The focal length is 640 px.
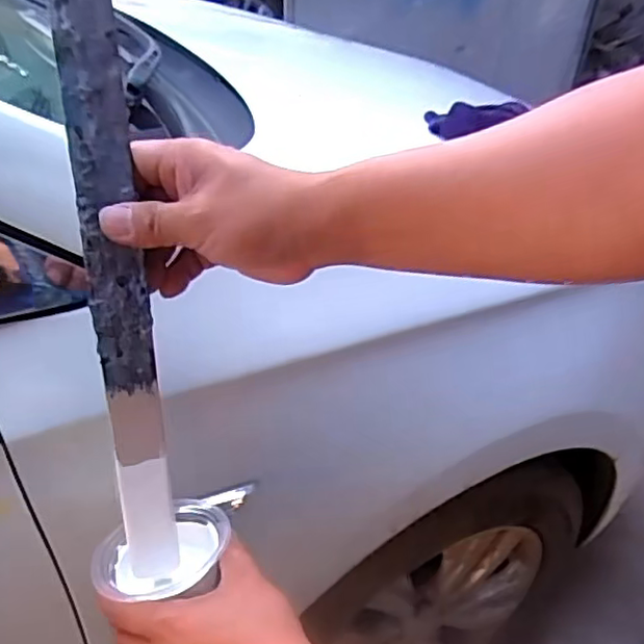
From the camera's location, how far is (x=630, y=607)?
1.404 m

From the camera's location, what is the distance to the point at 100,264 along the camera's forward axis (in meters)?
0.366

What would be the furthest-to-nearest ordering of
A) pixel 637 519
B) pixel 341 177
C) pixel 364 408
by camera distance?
pixel 637 519
pixel 364 408
pixel 341 177

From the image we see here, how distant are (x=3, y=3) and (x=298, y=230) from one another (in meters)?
0.998

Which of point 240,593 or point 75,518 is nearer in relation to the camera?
point 240,593

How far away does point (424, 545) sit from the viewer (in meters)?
0.733

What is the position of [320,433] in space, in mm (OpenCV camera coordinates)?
(-1, 99, 554)

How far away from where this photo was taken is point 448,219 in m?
0.346

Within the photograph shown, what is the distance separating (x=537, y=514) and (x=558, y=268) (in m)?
0.609

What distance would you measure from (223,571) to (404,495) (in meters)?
0.283

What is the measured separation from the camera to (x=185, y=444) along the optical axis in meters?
0.472

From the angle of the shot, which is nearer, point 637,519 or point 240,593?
point 240,593

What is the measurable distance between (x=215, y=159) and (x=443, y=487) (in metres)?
0.432

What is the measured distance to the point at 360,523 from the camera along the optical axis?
0.605 metres

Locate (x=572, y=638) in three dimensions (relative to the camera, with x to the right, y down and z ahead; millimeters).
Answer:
(520, 656, 1260)

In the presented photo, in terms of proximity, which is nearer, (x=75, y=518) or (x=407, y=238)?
(x=407, y=238)

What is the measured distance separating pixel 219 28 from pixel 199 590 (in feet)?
4.453

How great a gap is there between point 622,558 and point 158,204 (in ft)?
4.917

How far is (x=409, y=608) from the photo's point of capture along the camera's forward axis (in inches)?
32.23

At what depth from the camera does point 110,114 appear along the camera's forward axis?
1.170ft

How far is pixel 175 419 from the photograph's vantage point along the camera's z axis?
0.460 metres

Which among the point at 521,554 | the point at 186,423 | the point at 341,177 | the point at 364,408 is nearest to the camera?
the point at 341,177

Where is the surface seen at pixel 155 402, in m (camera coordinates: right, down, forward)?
(-0.103, 0.051, 0.391)
